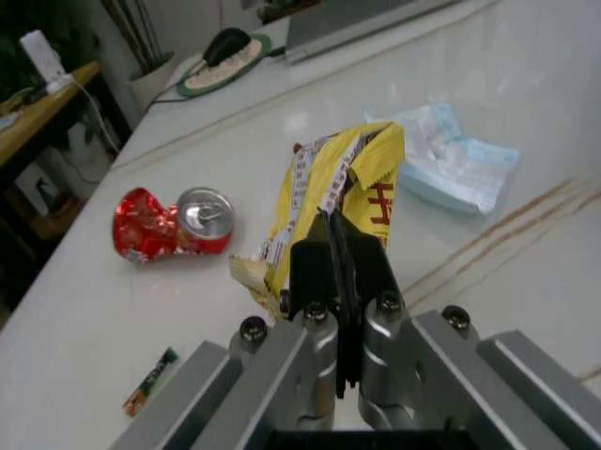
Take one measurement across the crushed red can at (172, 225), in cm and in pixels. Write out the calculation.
True span: about 12.0 cm
Edge pixels: (113, 225), (233, 225)
Span in the image = 233 - 113 = 120 px
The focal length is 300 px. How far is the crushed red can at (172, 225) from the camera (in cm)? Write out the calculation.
Distance from the camera = focal length * true span / span in the image = 300 * 12.0 / 120 = 30.0 cm
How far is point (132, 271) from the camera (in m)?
0.32
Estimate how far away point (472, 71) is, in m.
0.34
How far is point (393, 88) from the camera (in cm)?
37.2
